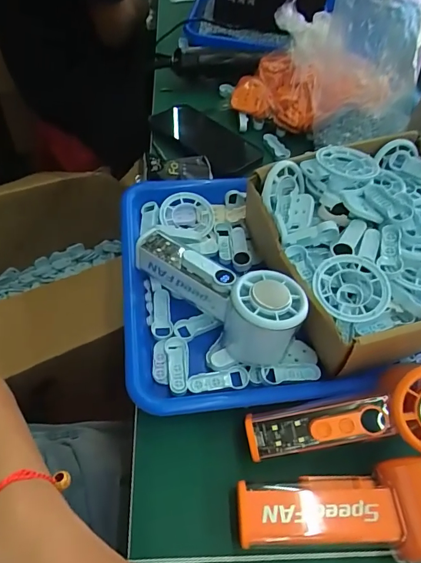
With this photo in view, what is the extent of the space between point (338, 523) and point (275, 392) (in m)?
0.093

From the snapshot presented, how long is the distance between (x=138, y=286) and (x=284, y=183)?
0.527 feet

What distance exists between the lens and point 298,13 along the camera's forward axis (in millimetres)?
481

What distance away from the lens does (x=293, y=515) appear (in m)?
0.263

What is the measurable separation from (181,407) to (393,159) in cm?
30.8

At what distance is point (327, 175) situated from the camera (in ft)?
1.228

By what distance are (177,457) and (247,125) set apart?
40.8cm

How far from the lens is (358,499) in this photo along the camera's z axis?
266mm

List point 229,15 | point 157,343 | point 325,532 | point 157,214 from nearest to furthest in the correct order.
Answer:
point 325,532 → point 157,343 → point 157,214 → point 229,15

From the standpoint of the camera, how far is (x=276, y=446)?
285 mm

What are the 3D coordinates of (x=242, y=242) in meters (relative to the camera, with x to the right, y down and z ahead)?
(0.032, -0.039, 0.416)

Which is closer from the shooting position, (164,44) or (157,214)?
(157,214)

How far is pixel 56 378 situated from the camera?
1.680ft

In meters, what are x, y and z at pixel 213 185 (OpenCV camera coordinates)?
(0.003, -0.102, 0.442)

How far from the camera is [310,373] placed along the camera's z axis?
1.122 feet

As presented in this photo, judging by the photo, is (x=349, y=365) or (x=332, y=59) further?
(x=332, y=59)

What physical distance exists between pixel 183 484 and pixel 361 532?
0.411 feet

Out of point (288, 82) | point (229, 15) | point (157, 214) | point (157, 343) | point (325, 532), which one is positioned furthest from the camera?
point (229, 15)

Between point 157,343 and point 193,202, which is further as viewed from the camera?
point 193,202

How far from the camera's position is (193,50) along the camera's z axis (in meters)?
0.567

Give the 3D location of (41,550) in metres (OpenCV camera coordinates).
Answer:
(-0.071, 0.114, 0.170)

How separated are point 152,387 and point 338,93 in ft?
1.266

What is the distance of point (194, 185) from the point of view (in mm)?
440
